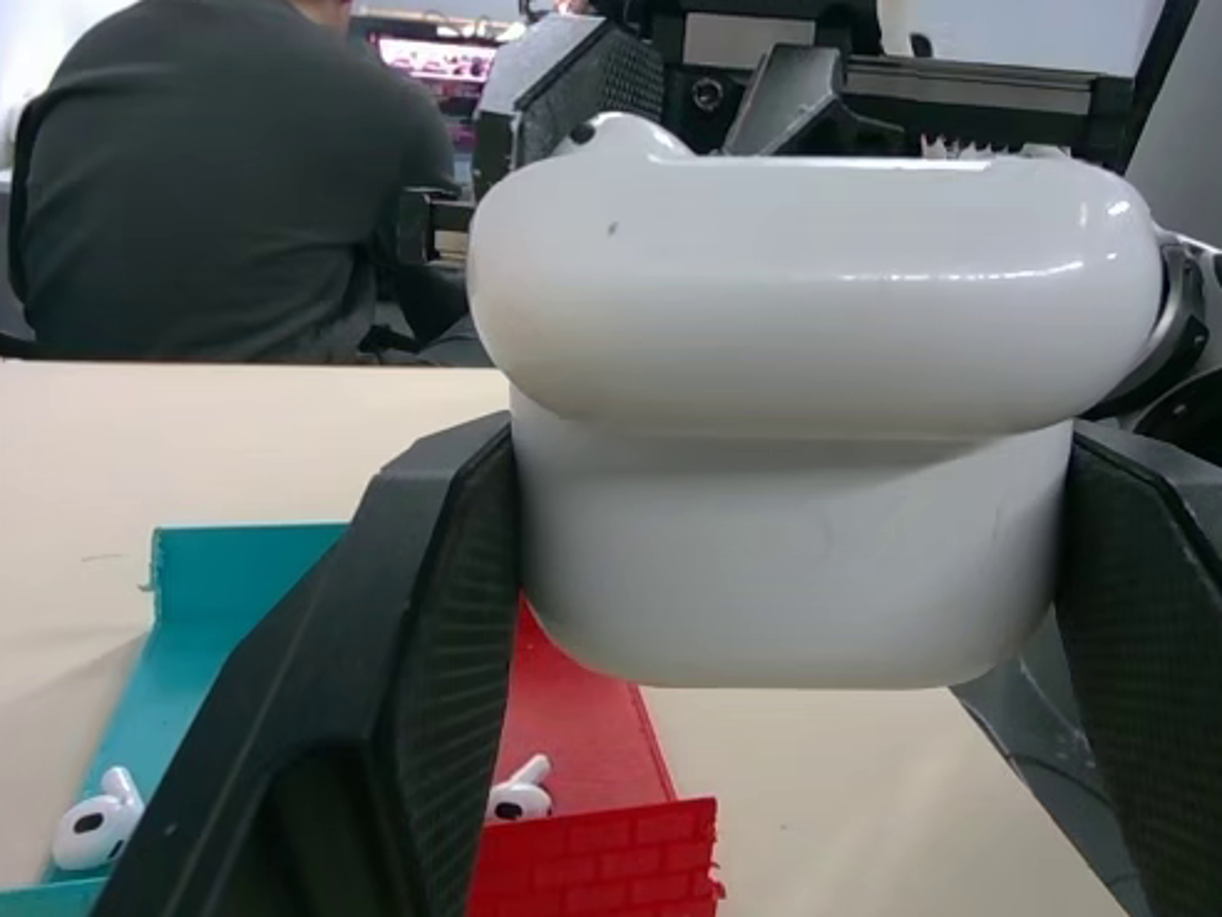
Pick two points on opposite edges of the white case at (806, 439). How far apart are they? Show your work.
True span ≈ 4.7 cm
Edge pixels: (783, 688), (833, 161)
Span in pixels = sqrt((833 - 783)^2 + (688 - 161)^2) = 529 px
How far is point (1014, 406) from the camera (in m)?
0.077
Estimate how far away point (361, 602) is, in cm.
6.6
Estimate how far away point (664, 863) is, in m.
0.261
